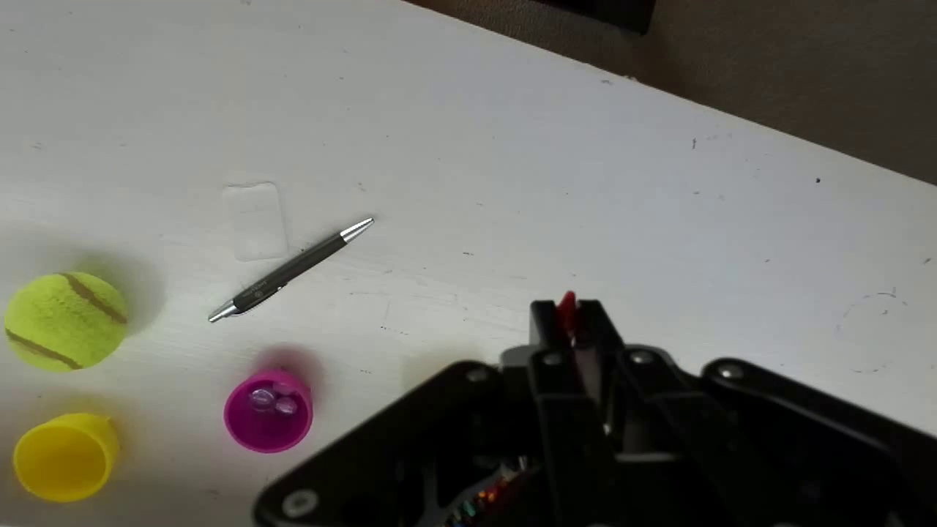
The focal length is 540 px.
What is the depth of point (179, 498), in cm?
41.8
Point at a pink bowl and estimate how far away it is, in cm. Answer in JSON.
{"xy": [267, 438], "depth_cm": 39.1}
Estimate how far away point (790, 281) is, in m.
0.448
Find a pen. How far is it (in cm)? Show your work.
Location: (293, 269)
Edge pixels: (213, 322), (372, 216)
Span in pixels = √((372 - 213)² + (322 - 216)²) = 191 px
Physical span ≈ 13.7 cm
Depth = focal length × physical span / span in pixels = 540 × 13.7 / 191 = 38.7 cm
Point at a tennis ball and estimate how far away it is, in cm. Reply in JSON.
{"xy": [65, 322], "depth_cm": 32.1}
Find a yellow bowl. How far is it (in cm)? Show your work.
Location: (65, 457)
Edge pixels: (56, 417), (79, 500)
Span in pixels = √((79 - 56)² + (500 - 417)²) = 86 px
Physical span ≈ 6.2 cm
Depth = focal length × physical span / span in pixels = 540 × 6.2 / 86 = 38.9 cm
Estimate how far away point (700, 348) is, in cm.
45.0
